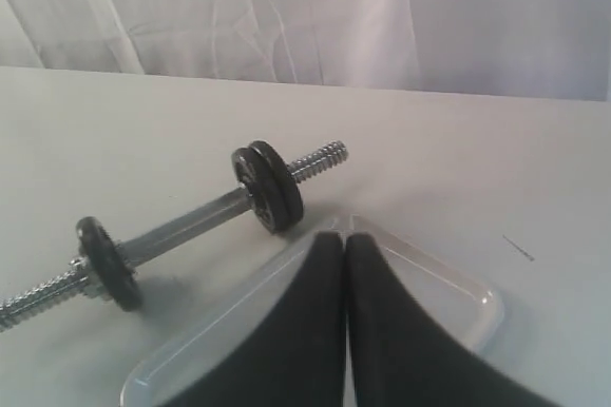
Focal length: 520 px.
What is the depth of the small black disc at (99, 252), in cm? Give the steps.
Physical size ≈ 8.5 cm
Edge pixels: (79, 222), (137, 307)
Size in the image = √((137 − 79)² + (307 − 222)²) = 103 px
Depth = focal length × physical size / size in the image = 520 × 8.5 / 103 = 42.9 cm
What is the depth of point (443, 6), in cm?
66.7
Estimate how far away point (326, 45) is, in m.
0.769
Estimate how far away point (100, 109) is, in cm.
80.5
